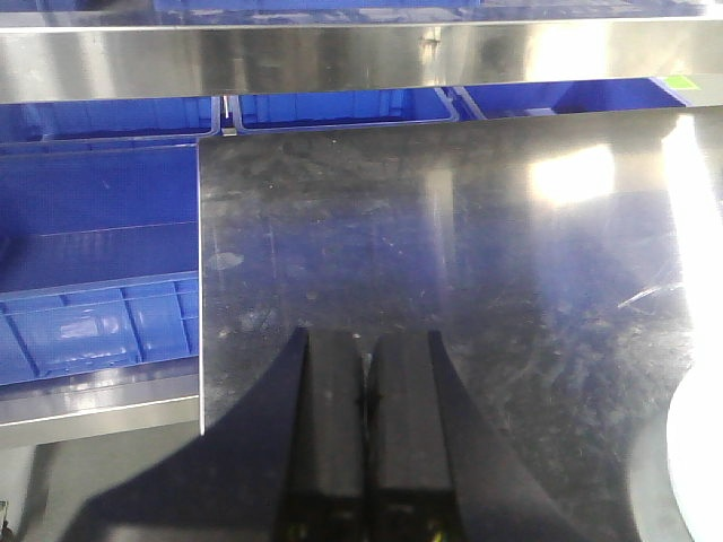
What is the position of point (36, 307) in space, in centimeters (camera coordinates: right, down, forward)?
(-38.3, 7.5, 69.2)

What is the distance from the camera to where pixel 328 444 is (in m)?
0.088

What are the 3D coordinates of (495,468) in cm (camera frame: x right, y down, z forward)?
(2.1, 3.1, 7.9)

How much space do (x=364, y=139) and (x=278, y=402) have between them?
44.3 cm

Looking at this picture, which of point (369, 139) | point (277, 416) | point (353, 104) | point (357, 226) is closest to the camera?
point (277, 416)

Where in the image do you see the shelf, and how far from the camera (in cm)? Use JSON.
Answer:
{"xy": [340, 58], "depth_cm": 44.0}

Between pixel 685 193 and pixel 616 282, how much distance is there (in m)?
0.158

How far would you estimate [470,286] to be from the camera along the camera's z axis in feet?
1.285

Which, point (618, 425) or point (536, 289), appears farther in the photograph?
point (536, 289)

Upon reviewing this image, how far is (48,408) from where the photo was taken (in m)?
0.749

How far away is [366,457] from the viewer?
0.290ft

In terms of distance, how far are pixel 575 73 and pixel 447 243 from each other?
0.218 meters

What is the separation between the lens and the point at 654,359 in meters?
0.356

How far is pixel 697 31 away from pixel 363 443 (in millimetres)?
566

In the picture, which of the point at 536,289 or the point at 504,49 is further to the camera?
the point at 504,49

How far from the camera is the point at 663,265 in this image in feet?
1.392

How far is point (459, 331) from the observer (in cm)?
36.1

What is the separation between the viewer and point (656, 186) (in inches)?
19.74
